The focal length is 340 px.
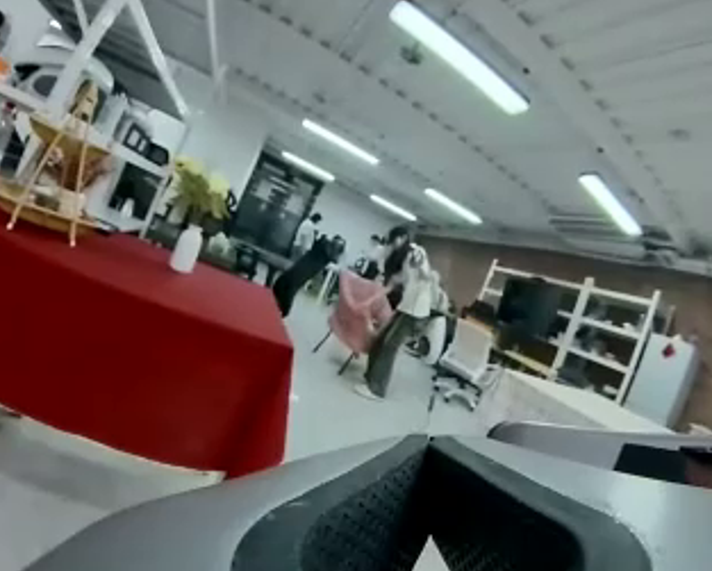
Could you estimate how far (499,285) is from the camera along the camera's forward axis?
16.891 feet

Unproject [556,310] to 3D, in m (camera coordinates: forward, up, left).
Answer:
(4.334, -0.386, -2.810)

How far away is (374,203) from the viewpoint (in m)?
5.543

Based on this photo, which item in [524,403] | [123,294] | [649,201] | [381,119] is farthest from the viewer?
[381,119]

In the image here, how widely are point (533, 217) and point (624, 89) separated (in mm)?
3189

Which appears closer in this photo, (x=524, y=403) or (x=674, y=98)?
(x=524, y=403)

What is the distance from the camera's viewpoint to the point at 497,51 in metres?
2.164

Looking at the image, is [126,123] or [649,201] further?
[649,201]

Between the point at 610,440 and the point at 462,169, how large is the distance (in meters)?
5.094

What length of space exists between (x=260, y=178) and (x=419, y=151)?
97.01 inches

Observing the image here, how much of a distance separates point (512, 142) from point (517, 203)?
5.338 ft

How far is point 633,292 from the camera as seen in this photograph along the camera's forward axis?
12.240 feet

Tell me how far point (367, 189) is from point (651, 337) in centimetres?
447.6

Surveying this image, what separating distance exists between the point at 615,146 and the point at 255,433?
3.260 meters

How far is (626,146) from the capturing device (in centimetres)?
231.7

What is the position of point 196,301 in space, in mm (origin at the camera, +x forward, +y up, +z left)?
(739, -36, 347)

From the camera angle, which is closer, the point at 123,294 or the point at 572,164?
the point at 123,294

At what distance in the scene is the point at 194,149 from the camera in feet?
16.898

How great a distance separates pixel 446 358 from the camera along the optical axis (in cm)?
348.6

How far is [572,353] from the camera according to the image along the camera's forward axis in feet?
13.099

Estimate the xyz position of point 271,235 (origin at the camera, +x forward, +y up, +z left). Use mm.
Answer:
(5346, 768, 1317)

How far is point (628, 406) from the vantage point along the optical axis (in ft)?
9.874

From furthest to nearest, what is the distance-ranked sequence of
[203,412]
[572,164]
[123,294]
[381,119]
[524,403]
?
[381,119] → [572,164] → [524,403] → [203,412] → [123,294]
